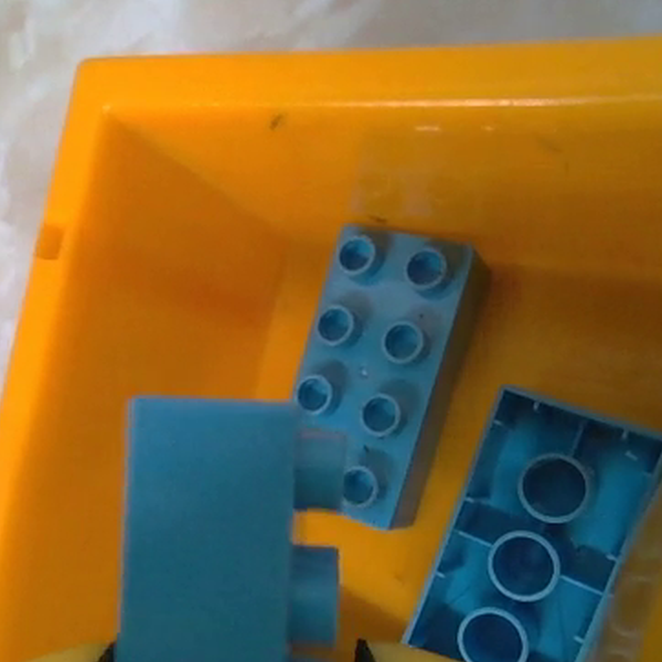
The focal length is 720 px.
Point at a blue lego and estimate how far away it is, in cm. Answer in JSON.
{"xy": [207, 600], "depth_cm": 7.9}
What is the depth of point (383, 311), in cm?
15.6
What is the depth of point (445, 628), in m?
0.145
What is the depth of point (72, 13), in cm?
24.8
